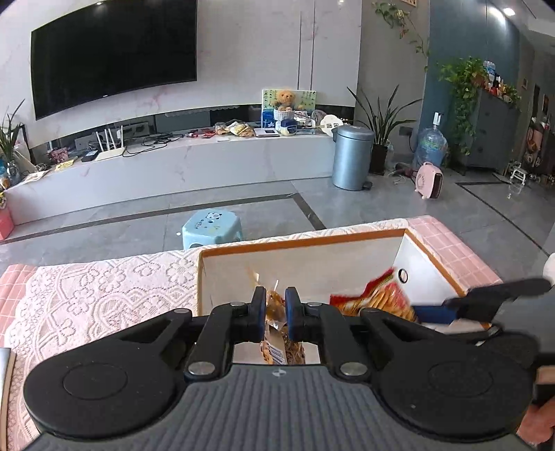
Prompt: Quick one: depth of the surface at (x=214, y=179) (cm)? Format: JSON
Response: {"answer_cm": 156.8}

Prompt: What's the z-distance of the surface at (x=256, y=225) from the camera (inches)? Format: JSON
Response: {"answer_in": 50.6}

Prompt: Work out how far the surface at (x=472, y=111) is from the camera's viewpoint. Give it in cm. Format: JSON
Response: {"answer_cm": 179.7}

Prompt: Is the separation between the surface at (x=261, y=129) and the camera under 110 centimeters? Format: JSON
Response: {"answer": false}

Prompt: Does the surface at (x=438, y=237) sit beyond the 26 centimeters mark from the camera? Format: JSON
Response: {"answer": true}

